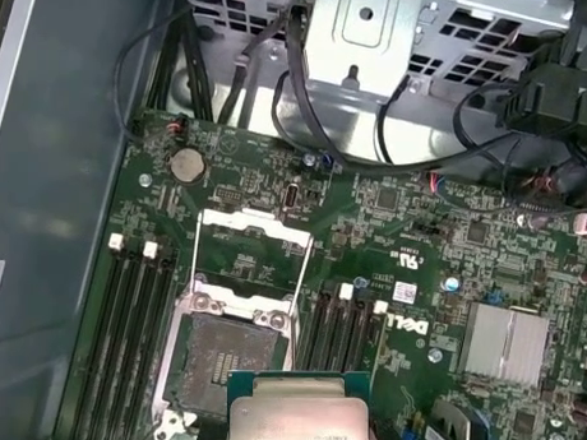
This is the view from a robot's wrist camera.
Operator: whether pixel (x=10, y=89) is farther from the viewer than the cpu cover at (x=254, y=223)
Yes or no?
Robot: No.
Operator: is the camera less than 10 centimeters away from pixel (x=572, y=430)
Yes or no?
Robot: No.
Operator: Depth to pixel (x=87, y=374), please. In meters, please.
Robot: 0.288 meters.
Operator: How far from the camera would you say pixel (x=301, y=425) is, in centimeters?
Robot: 15.0 centimeters.
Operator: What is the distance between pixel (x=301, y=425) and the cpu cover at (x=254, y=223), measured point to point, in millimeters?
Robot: 170 millimeters.
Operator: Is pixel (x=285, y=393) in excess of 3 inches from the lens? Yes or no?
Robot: Yes.
